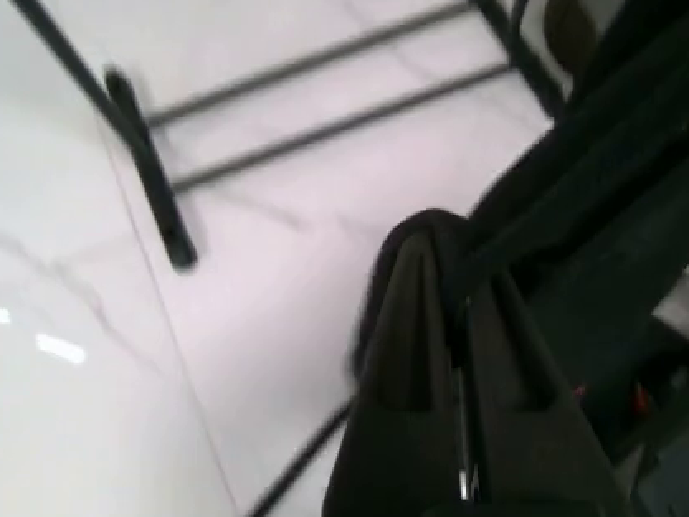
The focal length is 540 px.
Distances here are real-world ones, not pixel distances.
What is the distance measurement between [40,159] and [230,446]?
1.942 ft

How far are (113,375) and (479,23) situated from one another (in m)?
0.93

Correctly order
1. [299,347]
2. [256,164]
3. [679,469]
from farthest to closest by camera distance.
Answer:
1. [256,164]
2. [299,347]
3. [679,469]

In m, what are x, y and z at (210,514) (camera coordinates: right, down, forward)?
(-0.180, 0.350, 0.749)

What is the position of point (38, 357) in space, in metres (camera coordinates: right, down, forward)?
(-0.449, 0.147, 0.838)

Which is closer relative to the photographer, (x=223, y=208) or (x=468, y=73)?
(x=223, y=208)

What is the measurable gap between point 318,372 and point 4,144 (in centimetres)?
67.4

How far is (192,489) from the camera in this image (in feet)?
2.50

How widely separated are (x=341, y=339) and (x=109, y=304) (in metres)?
0.36

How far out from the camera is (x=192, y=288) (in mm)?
873

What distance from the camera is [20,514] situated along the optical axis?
756mm

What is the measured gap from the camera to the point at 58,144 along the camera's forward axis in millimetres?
974

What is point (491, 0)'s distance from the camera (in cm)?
105.7

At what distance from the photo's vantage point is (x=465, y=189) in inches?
36.86

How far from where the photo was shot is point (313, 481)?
2.472 feet

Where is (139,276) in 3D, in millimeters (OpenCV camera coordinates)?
(-320, 29, 883)

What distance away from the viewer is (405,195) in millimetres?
931

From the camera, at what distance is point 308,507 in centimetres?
74.9

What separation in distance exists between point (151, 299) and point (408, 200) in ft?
1.47

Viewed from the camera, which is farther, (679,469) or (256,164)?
(256,164)

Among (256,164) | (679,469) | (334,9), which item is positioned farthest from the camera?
(334,9)

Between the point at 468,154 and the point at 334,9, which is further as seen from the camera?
the point at 334,9

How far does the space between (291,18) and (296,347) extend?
2.191ft
